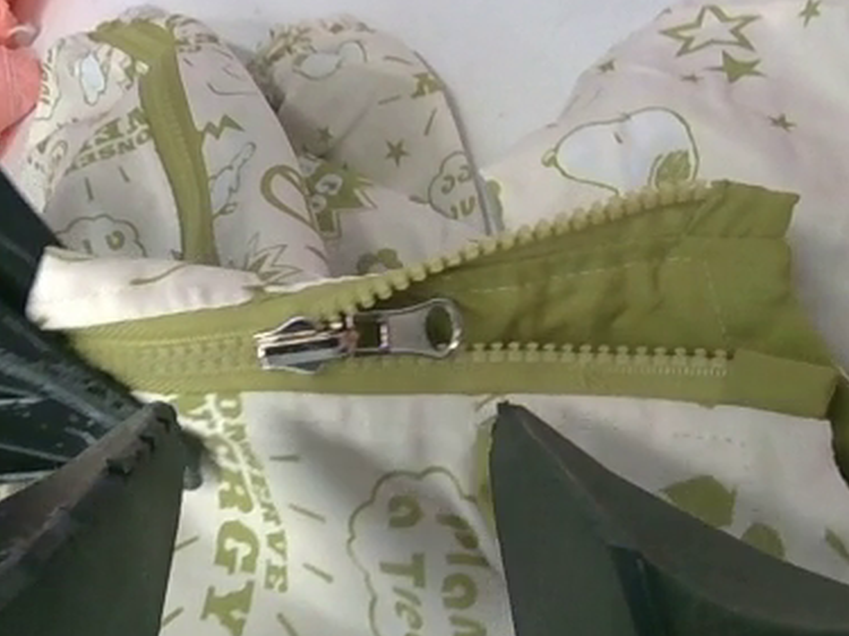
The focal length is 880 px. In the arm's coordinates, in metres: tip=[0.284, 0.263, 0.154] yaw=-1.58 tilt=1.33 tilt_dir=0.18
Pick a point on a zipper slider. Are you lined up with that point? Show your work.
Zipper slider: at (424, 329)
Spot straight below the gripper: (410, 448)
Error right in the picture ≈ 0.010 m
Error up in the picture ≈ 0.019 m
Picture right, in the arm's axes = (cos(yaw), sin(yaw)) = (cos(-1.58), sin(-1.58)) = (-0.009, -1.000)
Picture up, in the arm's axes = (-sin(yaw), cos(yaw)) = (1.000, -0.009)
Move = error right × picture right + error up × picture up = 0.010 × (-0.009, -1.000) + 0.019 × (1.000, -0.009) = (0.019, -0.010) m
New position = tip + move = (0.284, 0.263) + (0.019, -0.010) = (0.303, 0.253) m
Length of the move = √(0.019² + (-0.010)²) = 0.021 m
Lined up (within 0.02 m)? 0.021 ≥ 0.02, so no
